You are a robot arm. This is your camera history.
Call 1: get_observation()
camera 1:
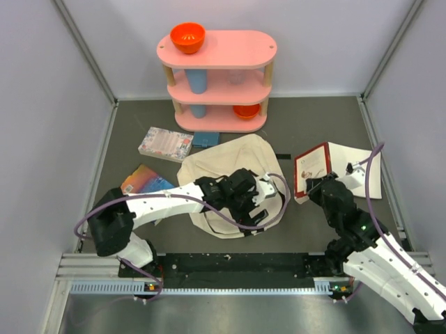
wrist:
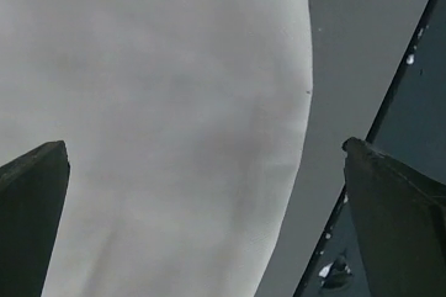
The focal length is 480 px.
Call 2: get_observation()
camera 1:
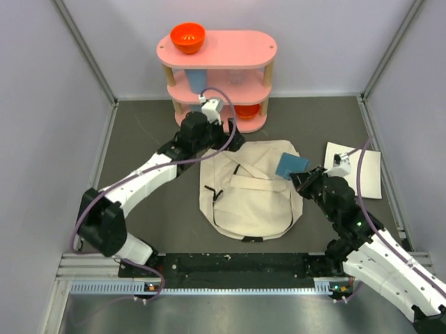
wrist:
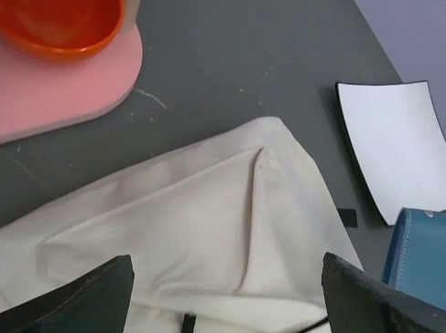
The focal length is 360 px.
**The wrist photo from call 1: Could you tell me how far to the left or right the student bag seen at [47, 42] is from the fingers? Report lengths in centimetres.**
Left: 6.2 cm

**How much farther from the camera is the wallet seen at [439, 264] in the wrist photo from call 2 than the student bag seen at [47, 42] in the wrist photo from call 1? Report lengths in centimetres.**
6.0 cm

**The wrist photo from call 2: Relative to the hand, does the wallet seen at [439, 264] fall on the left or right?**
Right

